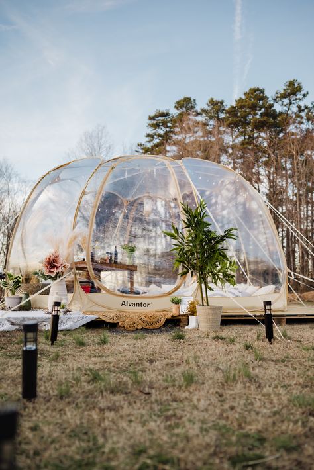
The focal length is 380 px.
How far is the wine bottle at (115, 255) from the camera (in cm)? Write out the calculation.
Endpoints: (115, 245), (115, 263)
Real size ≈ 33.8 cm
Size in the image = 263 − 245 = 18 px
Depth = focal length × real size ÷ size in the image = 380 × 33.8 ÷ 18 = 713.6 cm
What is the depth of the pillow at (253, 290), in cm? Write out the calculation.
Endpoints: (245, 290), (259, 290)
Real size ≈ 25.7 cm
Size in the image = 259 − 245 = 14 px
Depth = focal length × real size ÷ size in the image = 380 × 25.7 ÷ 14 = 697.6 cm
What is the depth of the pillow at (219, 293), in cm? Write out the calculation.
Endpoints: (208, 293), (227, 293)
Real size ≈ 35.3 cm
Size in the image = 227 − 208 = 19 px
Depth = focal length × real size ÷ size in the image = 380 × 35.3 ÷ 19 = 706.0 cm
